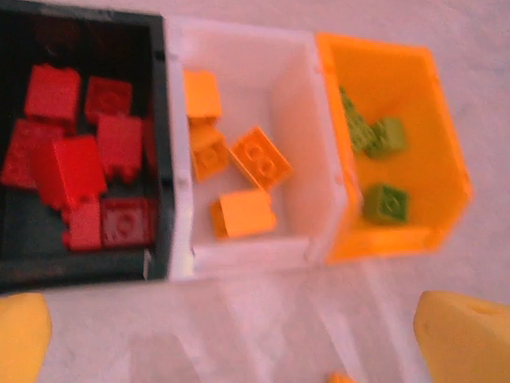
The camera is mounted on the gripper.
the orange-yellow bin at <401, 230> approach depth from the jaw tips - 7 inches
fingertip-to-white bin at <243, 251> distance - 7 inches
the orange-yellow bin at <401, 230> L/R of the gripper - right
